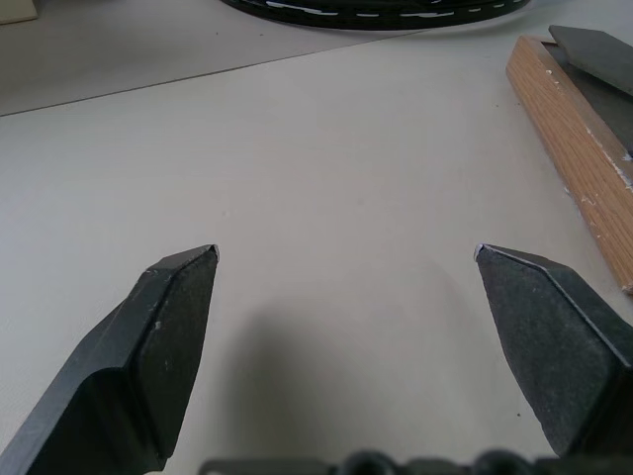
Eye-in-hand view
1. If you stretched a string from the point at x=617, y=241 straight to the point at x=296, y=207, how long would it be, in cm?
11 cm
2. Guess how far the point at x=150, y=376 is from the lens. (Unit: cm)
6 cm
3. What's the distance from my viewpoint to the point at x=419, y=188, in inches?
6 in
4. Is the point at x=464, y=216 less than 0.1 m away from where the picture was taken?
no
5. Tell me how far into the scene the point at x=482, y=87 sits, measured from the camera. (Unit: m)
0.21 m
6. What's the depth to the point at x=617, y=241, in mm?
127 mm
